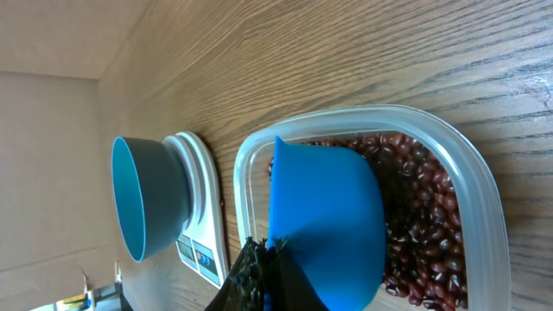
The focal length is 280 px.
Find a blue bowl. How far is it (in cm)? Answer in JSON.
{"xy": [150, 184], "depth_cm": 31.6}
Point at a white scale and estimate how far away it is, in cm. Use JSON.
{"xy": [200, 242], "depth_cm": 40.1}
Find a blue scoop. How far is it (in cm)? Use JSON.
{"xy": [327, 211], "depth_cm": 11.5}
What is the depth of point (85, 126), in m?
1.014
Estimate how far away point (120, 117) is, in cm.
79.2
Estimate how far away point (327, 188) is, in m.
0.121
